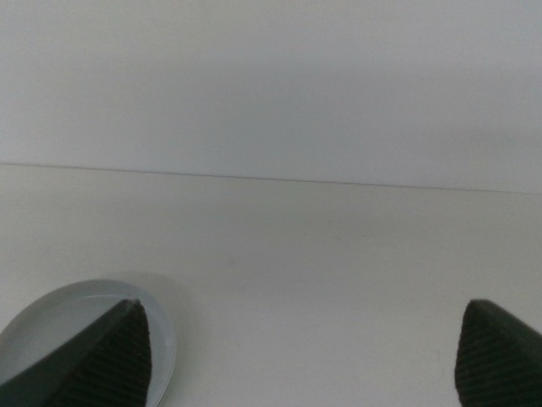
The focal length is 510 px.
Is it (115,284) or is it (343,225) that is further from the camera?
(343,225)

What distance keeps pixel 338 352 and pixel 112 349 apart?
1.505 feet

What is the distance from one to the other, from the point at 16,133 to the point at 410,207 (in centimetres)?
53.8

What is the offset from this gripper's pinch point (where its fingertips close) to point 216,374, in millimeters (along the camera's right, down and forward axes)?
(-63, 141, 399)

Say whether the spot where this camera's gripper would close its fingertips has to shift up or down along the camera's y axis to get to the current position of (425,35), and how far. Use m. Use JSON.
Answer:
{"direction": "up", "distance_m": 0.200}

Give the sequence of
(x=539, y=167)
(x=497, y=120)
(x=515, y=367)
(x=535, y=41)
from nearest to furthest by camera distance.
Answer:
1. (x=515, y=367)
2. (x=535, y=41)
3. (x=497, y=120)
4. (x=539, y=167)

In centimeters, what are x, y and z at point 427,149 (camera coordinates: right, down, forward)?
(19.0, -6.5, 62.1)

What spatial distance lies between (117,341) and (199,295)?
49.1 centimetres

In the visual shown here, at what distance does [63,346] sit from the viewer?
9.4cm

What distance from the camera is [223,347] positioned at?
53.7cm

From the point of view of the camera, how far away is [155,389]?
504mm

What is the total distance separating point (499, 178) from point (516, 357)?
0.602 metres

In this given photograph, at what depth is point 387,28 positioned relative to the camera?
1.681ft

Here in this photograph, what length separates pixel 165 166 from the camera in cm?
71.4

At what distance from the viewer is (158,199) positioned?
677mm

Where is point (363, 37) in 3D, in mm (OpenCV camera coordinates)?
(94, -169, 523)

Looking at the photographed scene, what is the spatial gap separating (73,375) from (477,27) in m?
0.518

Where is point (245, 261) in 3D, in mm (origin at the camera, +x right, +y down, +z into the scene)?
(-30, 69, 608)

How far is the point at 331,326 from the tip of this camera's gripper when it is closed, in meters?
0.444

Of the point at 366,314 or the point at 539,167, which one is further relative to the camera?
the point at 539,167

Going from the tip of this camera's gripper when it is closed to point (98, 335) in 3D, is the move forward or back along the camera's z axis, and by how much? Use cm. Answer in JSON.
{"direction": "back", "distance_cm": 2.1}

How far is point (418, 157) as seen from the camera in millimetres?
632

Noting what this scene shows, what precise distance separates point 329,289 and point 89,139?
37.9 centimetres

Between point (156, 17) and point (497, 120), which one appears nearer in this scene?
point (156, 17)

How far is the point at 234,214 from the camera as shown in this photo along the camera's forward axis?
65.7 cm

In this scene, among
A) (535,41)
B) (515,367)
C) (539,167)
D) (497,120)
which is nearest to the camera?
(515,367)

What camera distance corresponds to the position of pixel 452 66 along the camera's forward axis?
535 mm
